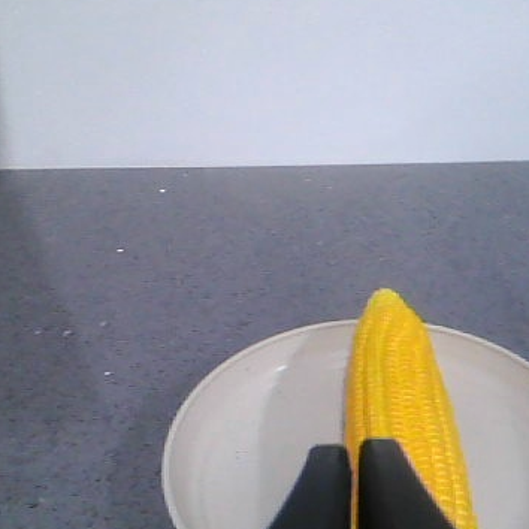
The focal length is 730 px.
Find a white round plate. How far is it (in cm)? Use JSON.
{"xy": [242, 434], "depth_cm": 35.6}
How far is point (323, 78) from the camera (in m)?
0.64
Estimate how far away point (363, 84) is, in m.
0.64
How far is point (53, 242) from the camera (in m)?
0.53
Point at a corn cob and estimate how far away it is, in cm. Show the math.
Location: (399, 402)
Edges: (346, 439), (451, 411)
Size in the image = √((451 - 346)² + (439 - 411)²) = 109 px
Actual size ≈ 5.0 cm
Depth = focal length × actual size / size in the image = 730 × 5.0 / 109 = 33.5 cm
